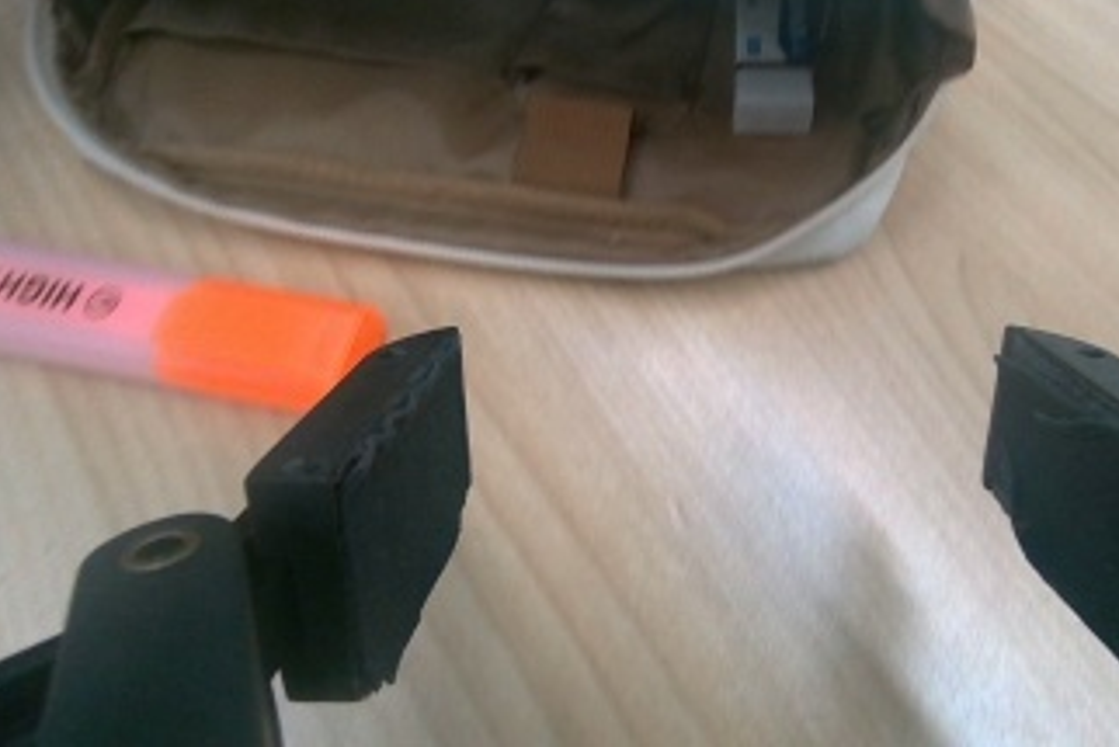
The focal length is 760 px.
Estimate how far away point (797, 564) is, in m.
0.14
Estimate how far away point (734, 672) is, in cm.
13.3
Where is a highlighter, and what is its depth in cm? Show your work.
Location: (220, 338)
Edges: (139, 378), (158, 275)
Size in pixels = sqrt((158 - 139)^2 + (378 - 275)^2) = 105 px
Physical size ≈ 2.2 cm
Distance = focal length * physical size / size in pixels = 760 * 2.2 / 105 = 15.9 cm
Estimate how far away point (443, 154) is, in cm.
17.9
